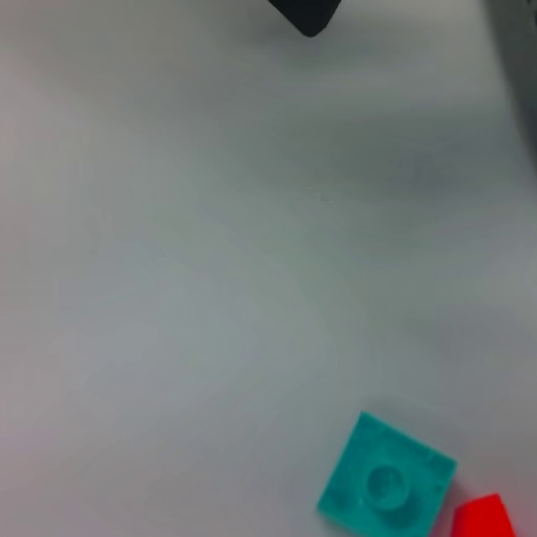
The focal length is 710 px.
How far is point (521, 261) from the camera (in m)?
0.255
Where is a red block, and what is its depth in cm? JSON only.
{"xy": [483, 522], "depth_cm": 20.5}
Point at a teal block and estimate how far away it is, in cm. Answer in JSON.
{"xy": [387, 490], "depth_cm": 21.5}
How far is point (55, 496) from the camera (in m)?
0.214
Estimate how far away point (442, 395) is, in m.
0.233
